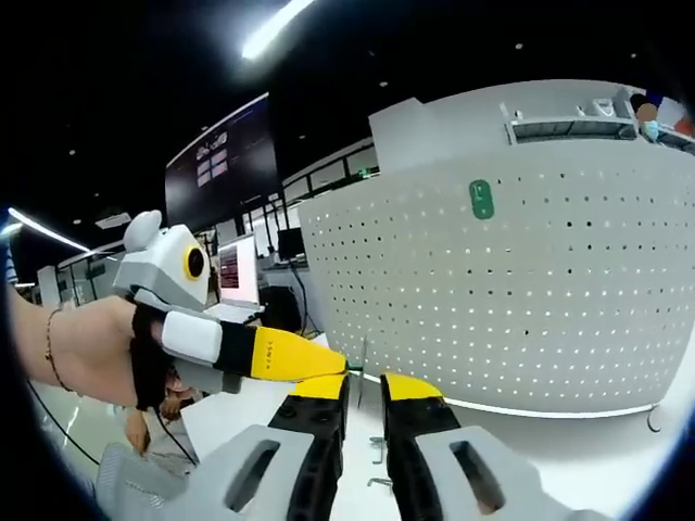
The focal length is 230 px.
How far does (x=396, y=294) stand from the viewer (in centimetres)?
34.0

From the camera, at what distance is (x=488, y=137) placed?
2025mm

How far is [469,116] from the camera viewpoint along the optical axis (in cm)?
206.7

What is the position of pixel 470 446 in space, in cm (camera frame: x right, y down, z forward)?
(3.3, 5.4, 4.7)

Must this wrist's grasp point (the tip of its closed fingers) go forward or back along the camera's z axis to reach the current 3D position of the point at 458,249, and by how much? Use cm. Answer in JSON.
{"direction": "forward", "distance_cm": 13.3}

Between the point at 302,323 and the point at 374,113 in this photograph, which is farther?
the point at 374,113

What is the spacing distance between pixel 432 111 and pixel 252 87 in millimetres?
2175

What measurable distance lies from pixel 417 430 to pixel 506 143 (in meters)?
2.843

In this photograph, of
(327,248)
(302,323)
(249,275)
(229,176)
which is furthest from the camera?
(302,323)

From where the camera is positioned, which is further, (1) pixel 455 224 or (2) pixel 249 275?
(2) pixel 249 275

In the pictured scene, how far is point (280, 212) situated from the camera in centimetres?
505.0

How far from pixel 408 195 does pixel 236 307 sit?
0.721 meters

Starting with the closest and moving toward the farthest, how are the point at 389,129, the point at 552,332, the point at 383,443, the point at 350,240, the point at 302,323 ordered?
the point at 552,332, the point at 383,443, the point at 350,240, the point at 302,323, the point at 389,129

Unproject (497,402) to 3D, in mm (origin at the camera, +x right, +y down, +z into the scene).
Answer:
(209, 207, 259)

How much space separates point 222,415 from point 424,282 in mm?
475

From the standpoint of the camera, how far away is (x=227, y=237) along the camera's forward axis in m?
3.925

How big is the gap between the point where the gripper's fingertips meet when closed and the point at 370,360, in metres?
0.317

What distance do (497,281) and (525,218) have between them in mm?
81

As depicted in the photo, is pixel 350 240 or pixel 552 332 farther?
pixel 350 240

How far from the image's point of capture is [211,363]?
85mm

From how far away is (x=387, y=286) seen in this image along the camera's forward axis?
34.8 cm

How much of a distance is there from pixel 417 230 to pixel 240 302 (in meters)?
0.684

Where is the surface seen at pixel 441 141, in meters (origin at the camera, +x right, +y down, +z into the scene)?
(0.980, -1.518, 2.374)

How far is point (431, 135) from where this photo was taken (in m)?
2.415

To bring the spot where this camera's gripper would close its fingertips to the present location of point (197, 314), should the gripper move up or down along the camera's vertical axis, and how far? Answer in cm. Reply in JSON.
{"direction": "up", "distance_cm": 3.1}

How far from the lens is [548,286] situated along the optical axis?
19.4 centimetres

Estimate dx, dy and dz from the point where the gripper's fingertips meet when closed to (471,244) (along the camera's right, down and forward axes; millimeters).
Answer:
(120, -81, 121)
